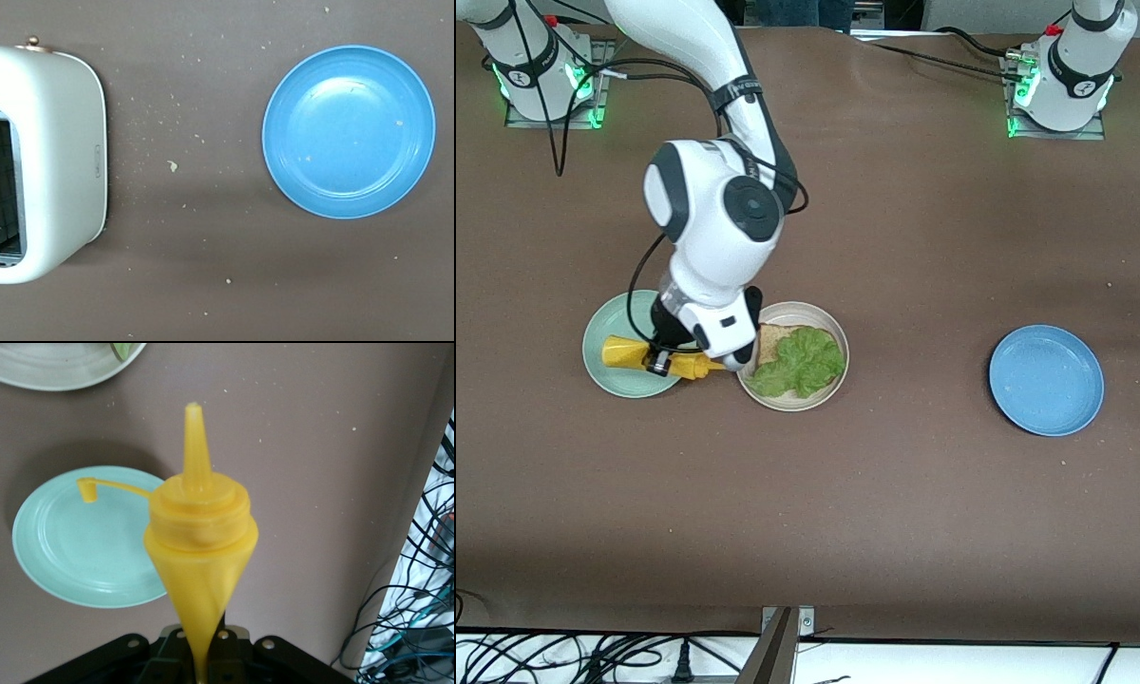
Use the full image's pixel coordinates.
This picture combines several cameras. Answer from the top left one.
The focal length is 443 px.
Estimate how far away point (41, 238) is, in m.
0.41
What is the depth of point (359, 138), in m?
0.53
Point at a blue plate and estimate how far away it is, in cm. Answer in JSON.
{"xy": [347, 129], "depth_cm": 52.3}
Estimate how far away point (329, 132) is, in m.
0.53
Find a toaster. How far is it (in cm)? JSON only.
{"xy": [51, 142], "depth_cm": 40.2}
